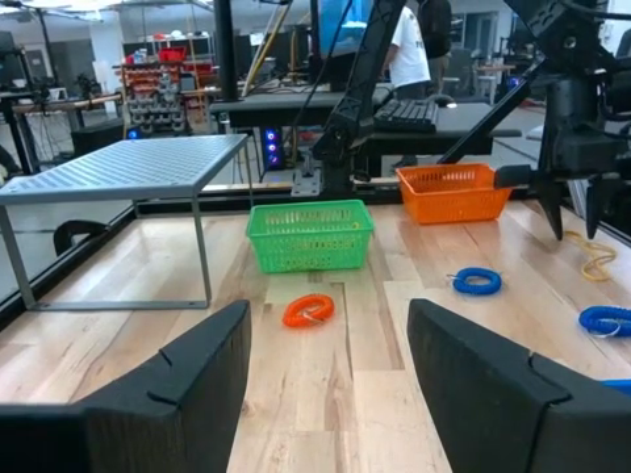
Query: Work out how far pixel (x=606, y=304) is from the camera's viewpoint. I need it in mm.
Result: 426 millimetres.
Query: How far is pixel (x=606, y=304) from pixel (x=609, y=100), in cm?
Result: 25.1 centimetres.
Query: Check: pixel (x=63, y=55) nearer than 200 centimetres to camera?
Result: No.
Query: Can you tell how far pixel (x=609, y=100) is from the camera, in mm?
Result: 517 millimetres.
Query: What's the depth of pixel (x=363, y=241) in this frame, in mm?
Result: 500 millimetres.
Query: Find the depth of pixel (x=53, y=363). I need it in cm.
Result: 36.6 centimetres.
